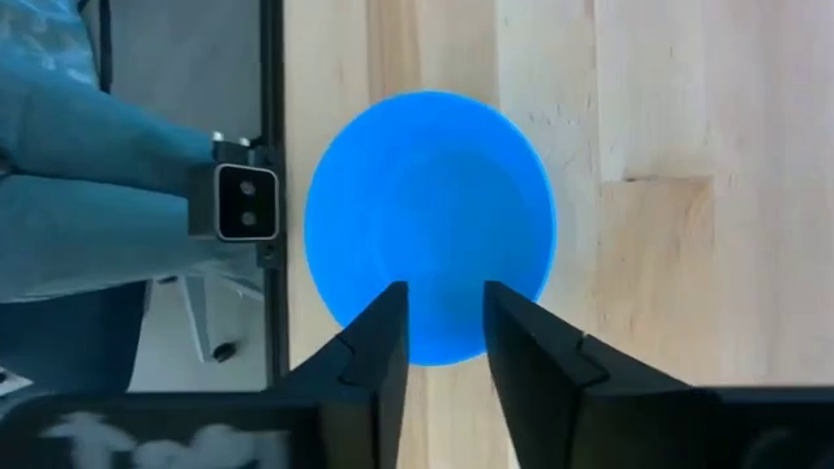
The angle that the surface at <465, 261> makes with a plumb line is 84°.
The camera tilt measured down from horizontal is 65°.
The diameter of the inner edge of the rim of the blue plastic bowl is 10.9 cm.
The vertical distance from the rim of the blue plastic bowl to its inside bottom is 4.3 cm.
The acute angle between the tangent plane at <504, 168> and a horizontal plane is 55°.
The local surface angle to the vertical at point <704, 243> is 90°.
